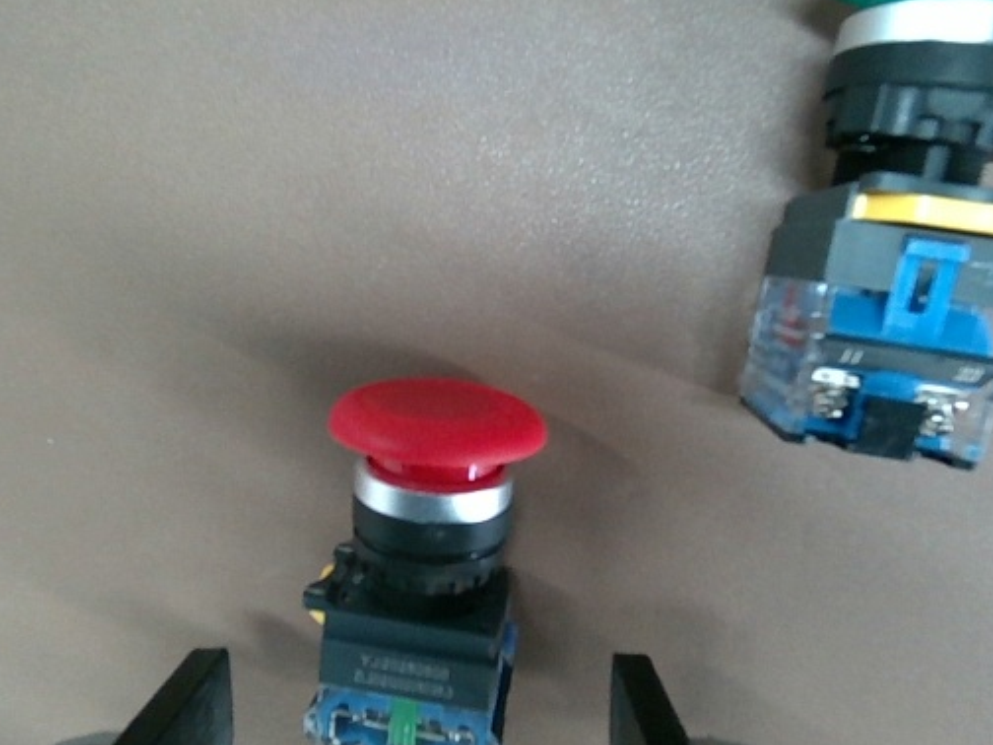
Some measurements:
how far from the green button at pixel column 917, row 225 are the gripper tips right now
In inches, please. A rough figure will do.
5

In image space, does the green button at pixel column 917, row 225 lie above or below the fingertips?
Above

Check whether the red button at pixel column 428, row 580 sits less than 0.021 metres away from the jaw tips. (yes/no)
No

